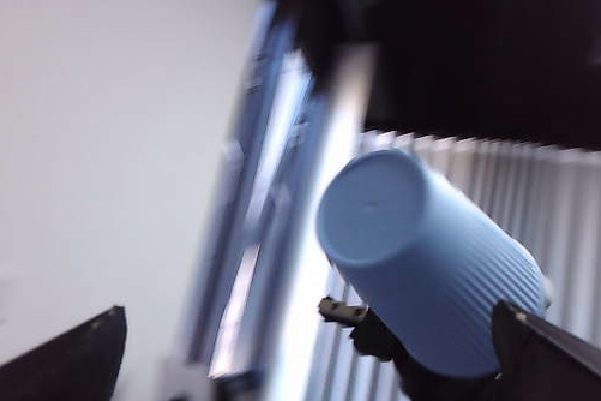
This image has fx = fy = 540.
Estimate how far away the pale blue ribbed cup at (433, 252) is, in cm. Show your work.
Real size ≈ 7.3 cm
Endpoints: (378, 316), (475, 205)
Size in the image = √((475 − 378)² + (316 − 205)²) = 147 px
Distance from the camera = focal length × real size / size in the image = 540 × 7.3 / 147 = 26.8 cm
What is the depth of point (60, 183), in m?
1.090
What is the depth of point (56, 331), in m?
1.166
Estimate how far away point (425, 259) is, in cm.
24.5
